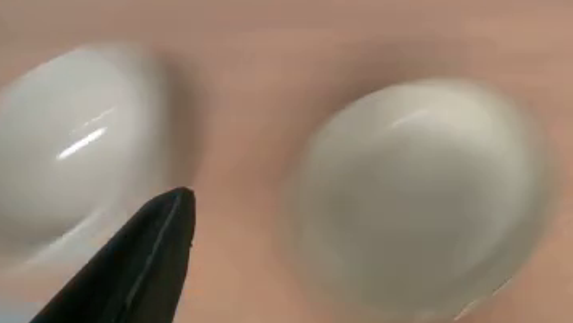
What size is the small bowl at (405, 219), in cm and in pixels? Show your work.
Physical size ≈ 15.0 cm
Endpoints: (350, 305), (490, 90)
Size in the image = √((490 - 350)² + (305 - 90)²) = 257 px
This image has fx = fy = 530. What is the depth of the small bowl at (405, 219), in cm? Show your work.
Distance from the camera = focal length × physical size / size in the image = 530 × 15.0 / 257 = 30.9 cm
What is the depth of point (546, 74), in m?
0.31
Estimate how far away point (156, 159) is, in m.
0.38
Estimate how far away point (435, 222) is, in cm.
28.4
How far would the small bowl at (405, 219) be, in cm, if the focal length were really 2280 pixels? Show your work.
Distance from the camera = focal length × physical size / size in the image = 2280 × 15.0 / 257 = 133.1 cm
